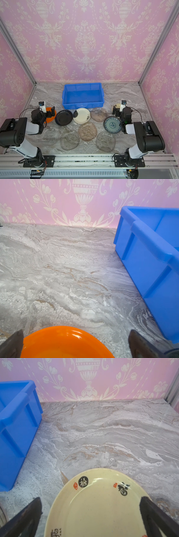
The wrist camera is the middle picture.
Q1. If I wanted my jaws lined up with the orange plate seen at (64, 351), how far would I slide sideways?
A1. 14 mm left.

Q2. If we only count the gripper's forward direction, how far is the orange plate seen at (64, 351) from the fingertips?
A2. 15 mm.

